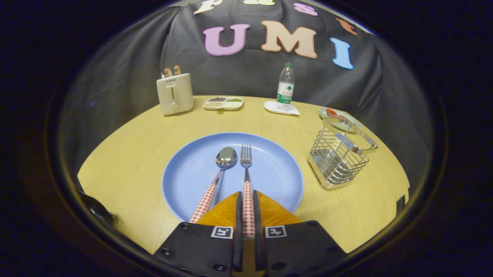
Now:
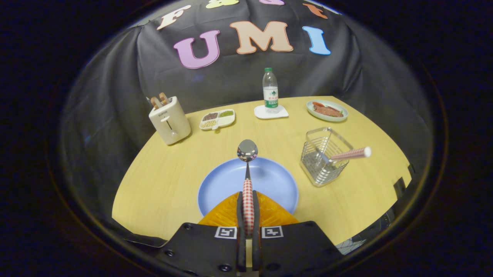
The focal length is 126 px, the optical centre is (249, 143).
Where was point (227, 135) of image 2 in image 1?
[229, 118]
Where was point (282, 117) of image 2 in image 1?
[292, 114]
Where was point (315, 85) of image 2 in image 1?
[331, 97]
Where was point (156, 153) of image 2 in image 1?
[148, 122]
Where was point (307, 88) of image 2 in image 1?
[322, 98]
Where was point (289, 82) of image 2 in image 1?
[305, 88]
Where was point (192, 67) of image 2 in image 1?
[214, 54]
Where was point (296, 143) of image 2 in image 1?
[305, 139]
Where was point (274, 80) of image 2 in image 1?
[292, 76]
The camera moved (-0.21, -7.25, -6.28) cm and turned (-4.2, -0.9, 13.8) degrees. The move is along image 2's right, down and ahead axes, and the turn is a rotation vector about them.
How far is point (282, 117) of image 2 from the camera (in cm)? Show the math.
In image 1: (292, 114)
Lens distortion: too large to triangulate
Depth: about 50.2 cm
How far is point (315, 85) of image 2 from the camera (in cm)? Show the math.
In image 1: (331, 97)
Lens distortion: too large to triangulate
Depth: about 67.6 cm
